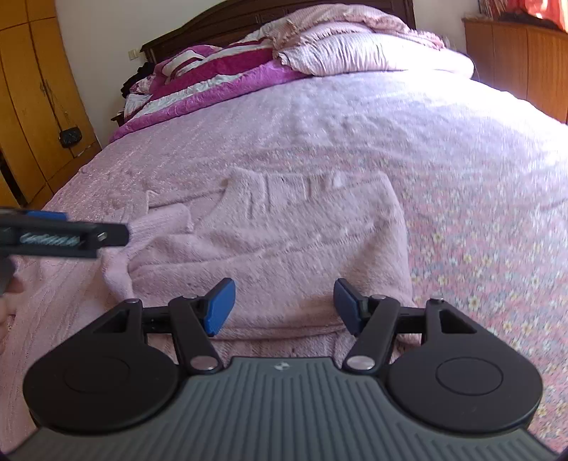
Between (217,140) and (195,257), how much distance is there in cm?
39.7

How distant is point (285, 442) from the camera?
0.04 meters

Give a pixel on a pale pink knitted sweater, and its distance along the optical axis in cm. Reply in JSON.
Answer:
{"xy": [284, 233], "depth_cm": 22.9}

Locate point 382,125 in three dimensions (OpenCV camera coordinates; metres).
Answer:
(0.180, -0.176, 0.439)

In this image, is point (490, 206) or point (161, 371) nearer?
point (161, 371)

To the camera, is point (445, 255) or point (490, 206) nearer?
point (445, 255)

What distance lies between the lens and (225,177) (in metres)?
0.37

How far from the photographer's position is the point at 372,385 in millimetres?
48

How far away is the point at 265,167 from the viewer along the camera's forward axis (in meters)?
0.37

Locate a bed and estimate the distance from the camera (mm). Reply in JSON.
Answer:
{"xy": [479, 212], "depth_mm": 217}

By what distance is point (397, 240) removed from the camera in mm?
193

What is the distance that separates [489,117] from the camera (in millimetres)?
413

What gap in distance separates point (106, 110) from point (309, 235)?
108.19 inches

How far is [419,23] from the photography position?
144.3 centimetres

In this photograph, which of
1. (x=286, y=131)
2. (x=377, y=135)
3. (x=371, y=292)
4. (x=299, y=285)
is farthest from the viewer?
(x=286, y=131)

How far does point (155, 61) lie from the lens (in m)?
1.72

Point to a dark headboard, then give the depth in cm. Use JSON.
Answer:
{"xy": [212, 25], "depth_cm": 153.7}

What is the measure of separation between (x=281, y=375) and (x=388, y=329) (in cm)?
3.6

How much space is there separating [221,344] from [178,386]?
13.3cm

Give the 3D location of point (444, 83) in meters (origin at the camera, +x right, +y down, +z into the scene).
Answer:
(0.552, -0.474, 0.696)
